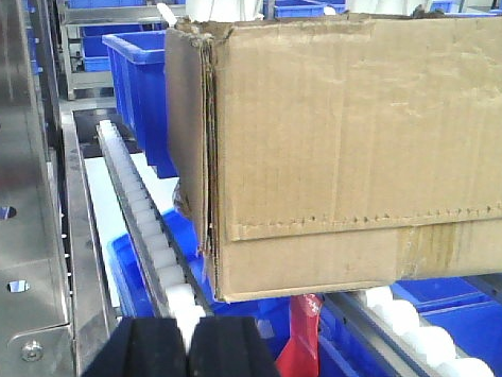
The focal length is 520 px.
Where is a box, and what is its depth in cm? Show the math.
Position in the image: (360, 152)
Opposite edges: (346, 16), (352, 288)
Size in the image = √((352 - 346)² + (288 - 16)²) = 272 px
True size ≈ 19.3 cm
Distance from the camera = focal length × true size / size in the image = 520 × 19.3 / 272 = 36.9 cm
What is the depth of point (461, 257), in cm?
39.5
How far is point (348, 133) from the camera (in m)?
0.349
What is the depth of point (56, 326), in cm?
30.2
